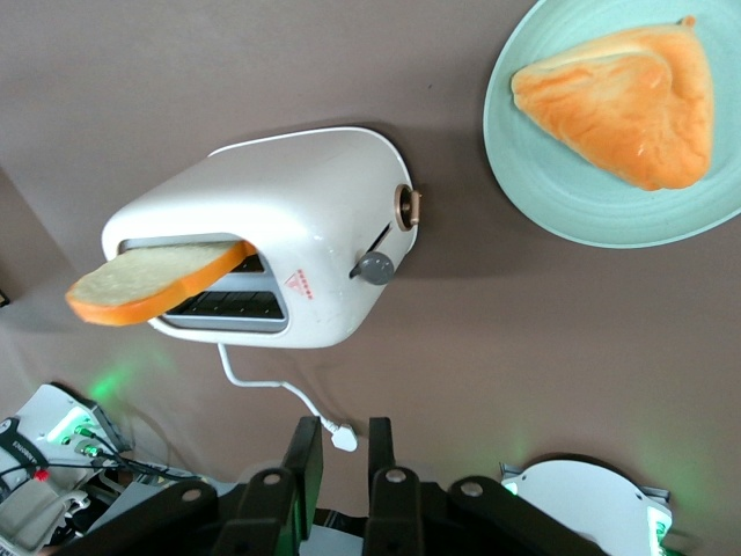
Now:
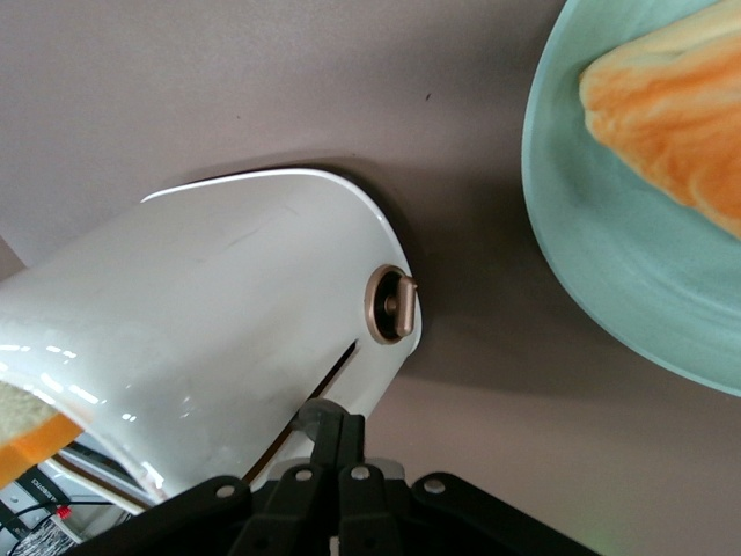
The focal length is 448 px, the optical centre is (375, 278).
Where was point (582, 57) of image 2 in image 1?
[512, 69]
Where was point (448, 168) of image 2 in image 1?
[439, 128]
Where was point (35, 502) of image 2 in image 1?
[17, 463]
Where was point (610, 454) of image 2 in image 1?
[529, 312]
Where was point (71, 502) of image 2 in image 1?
[49, 464]
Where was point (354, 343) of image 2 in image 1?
[389, 224]
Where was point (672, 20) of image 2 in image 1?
[550, 55]
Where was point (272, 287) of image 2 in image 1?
[355, 182]
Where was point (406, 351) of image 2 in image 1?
[409, 244]
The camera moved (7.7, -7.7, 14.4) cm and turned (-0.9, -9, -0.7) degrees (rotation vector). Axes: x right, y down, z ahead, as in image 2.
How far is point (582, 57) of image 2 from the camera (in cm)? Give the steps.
Match in image 1: (512, 69)
Lens distortion: small
Without the rotation = (512, 69) rotated by (0.9, 9, 0.7) degrees = (598, 49)
Shift in x = 598 - 582 = 16 px
Pixels from centre = 598 - 375 = 223 px
Depth = (focal length · move right - pixels from centre · move ahead) / shift = (448 · 7.7 - 223 · 14.4) / 16 = (3449.6 - 3211.2) / 16 = 238.4 / 16 = 14.9 cm
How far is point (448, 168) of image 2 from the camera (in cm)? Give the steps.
Match in image 1: (439, 128)
Lens distortion: small
Without the rotation = (439, 128) rotated by (0.9, 9, 0.7) degrees = (516, 116)
Shift in x = 516 - 448 = 68 px
Pixels from centre = 516 - 375 = 141 px
Depth = (focal length · move right - pixels from centre · move ahead) / shift = (448 · 7.7 - 141 · 14.4) / 68 = (3449.6 - 2030.4) / 68 = 1419.2 / 68 = 20.9 cm
